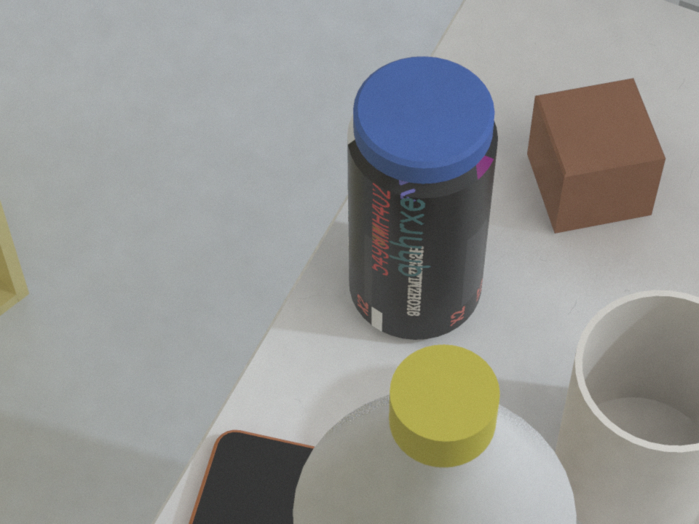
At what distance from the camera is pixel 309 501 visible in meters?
0.522

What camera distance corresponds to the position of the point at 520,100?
3.001 feet

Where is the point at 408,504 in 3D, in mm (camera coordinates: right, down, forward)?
(17, 69, 484)

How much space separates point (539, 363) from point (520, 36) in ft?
0.676

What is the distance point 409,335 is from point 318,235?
1.102 metres

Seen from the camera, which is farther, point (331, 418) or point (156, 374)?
point (156, 374)

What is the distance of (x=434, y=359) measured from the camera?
0.470m

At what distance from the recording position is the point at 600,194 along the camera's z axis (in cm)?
84.5

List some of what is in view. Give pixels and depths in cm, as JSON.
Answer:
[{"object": "jar", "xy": [419, 196], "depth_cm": 72.7}]

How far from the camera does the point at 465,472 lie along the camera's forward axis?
475mm

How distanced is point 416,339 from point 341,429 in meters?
0.300

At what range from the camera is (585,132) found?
83.8 cm

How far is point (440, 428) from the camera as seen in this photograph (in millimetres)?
459

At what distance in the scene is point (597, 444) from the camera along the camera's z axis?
0.718 meters

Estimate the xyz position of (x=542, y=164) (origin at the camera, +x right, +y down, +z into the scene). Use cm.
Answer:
(9.8, -4.9, 86.3)

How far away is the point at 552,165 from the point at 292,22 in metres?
1.286

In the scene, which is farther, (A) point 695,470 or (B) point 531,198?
(B) point 531,198

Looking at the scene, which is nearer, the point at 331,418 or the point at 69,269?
the point at 331,418
